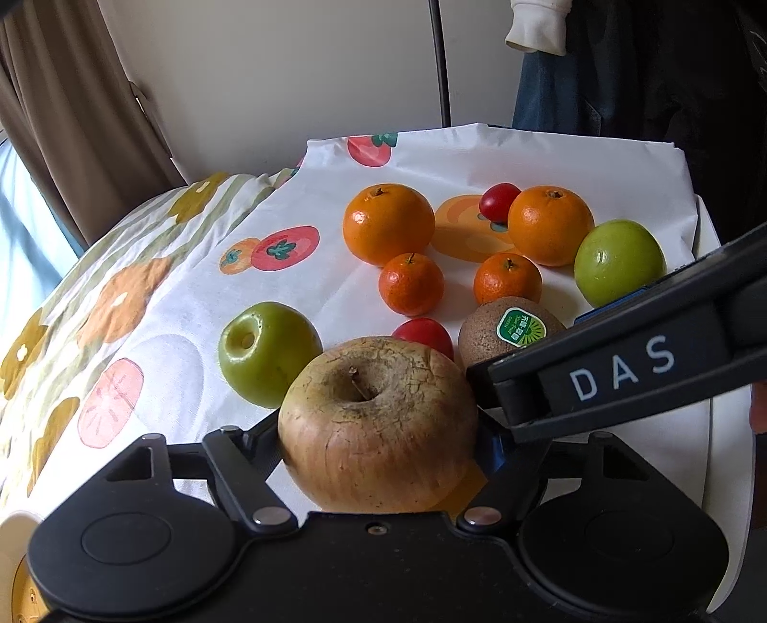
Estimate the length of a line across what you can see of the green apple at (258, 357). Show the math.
True size ≈ 4.9 cm
Edges: (234, 389), (296, 310)
Size in the image = sqrt((296 - 234)^2 + (389 - 310)^2) = 100 px
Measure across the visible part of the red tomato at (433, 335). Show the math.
True size ≈ 2.6 cm
Edges: (402, 324), (452, 343)
Size in the image = sqrt((452 - 402)^2 + (343 - 324)^2) = 53 px
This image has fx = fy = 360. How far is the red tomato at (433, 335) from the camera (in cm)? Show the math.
Distance = focal length * true size / size in the image = 360 * 2.6 / 53 = 17.7 cm
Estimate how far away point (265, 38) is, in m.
0.66
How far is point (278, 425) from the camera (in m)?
0.11
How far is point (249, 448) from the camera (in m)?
0.10
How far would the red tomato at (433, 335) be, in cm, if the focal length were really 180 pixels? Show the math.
Distance = focal length * true size / size in the image = 180 * 2.6 / 53 = 8.8 cm
